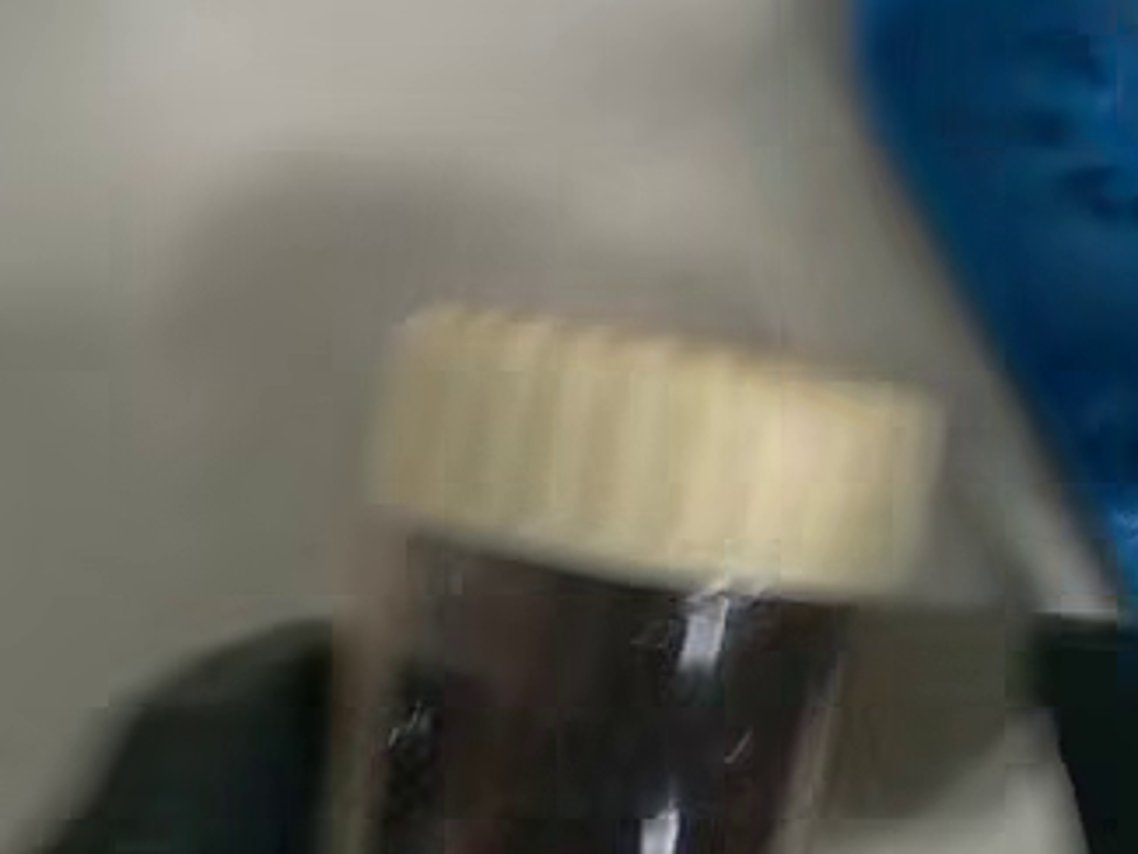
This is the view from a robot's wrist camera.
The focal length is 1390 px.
- the cream cap grip opening: 1.4cm.
- the cream cap distance from viewpoint: 8.1cm.
- the cream cap longest dimension: 3.6cm.
